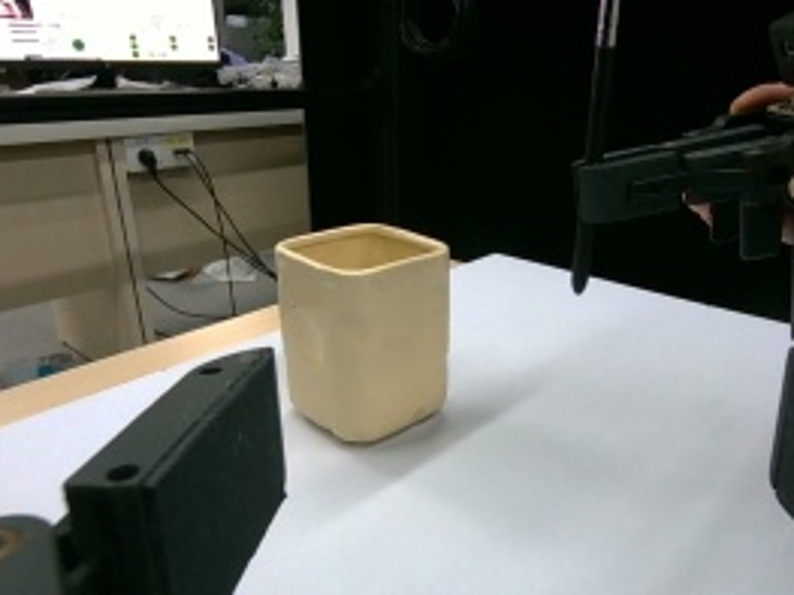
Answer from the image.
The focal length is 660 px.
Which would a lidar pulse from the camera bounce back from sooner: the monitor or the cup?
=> the cup
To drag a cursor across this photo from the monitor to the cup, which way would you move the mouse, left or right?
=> right
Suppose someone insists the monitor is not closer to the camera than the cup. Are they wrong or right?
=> right
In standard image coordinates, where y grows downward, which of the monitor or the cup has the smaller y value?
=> the monitor
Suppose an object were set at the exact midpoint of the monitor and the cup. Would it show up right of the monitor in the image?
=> yes
